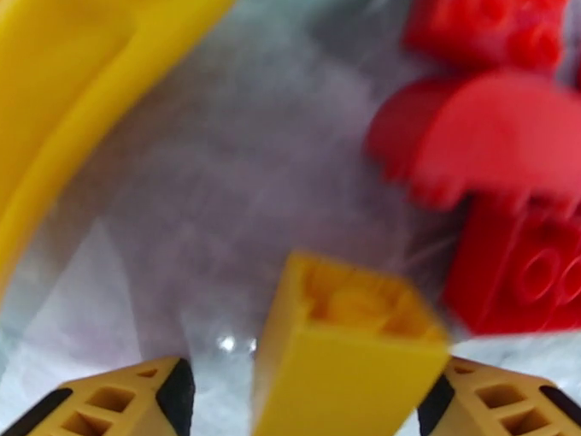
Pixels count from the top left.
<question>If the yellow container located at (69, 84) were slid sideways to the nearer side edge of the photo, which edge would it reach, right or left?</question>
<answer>left</answer>
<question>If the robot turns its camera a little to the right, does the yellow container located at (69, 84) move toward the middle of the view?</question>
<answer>no</answer>
